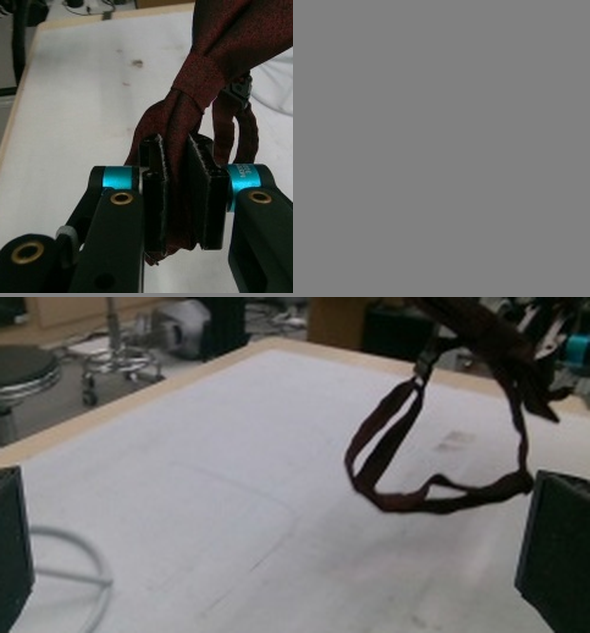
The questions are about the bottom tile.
Query: depth check: pixel [294, 600] vs pixel [62, 404], which is farther
Tell me briefly.
Result: It's pixel [62, 404].
Query: depth check: pixel [185, 444] vs pixel [555, 551], which is farther
Tell me briefly.
Result: It's pixel [185, 444].
Query: depth check: pixel [511, 390] vs pixel [416, 468], which is farther
Tell me briefly.
Result: It's pixel [416, 468].
Query: Please give distance of pixel [62, 404] from pixel [294, 600]. Tell me briefly.
Result: Roughly 79 inches in a straight line.
